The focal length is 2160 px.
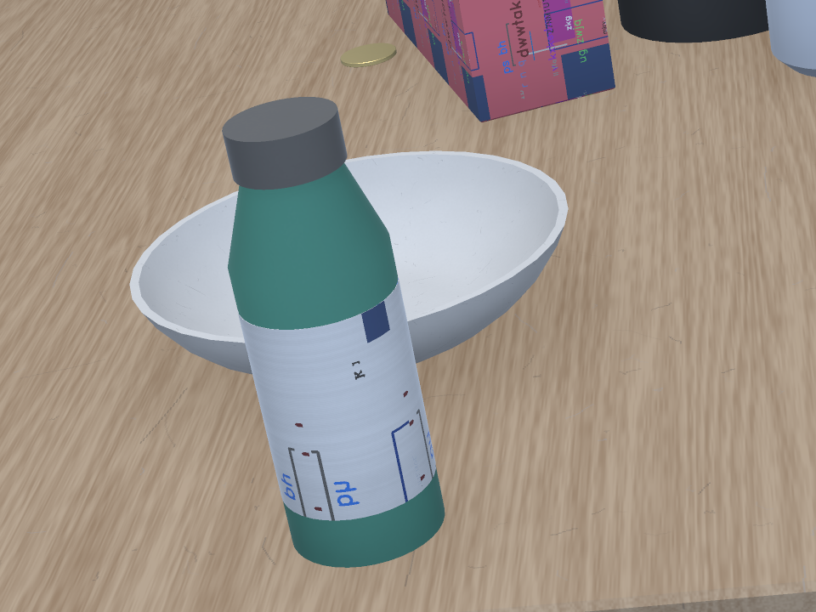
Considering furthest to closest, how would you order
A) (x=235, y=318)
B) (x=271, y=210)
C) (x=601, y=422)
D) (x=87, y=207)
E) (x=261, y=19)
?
(x=261, y=19)
(x=87, y=207)
(x=235, y=318)
(x=601, y=422)
(x=271, y=210)

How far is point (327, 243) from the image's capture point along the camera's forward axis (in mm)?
545

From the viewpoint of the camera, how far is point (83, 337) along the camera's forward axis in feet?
2.46

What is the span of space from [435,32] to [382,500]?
379 millimetres

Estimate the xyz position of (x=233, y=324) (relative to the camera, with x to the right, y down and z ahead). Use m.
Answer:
(-0.058, 0.006, 0.719)

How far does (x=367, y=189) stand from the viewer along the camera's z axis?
0.76 meters

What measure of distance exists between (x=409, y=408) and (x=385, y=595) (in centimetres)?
5.0

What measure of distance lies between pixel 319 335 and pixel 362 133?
13.41 inches

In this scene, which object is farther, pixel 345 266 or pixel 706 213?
pixel 706 213

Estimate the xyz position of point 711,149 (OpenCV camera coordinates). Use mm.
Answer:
(112, -58, 801)

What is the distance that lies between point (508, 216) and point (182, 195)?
0.583 feet

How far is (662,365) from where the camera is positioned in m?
0.65

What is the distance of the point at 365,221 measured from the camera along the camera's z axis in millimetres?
552

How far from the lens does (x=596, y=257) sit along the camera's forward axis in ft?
2.40

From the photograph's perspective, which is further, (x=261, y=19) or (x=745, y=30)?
(x=261, y=19)

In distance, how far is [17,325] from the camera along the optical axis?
0.77 m

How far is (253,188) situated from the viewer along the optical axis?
0.54m
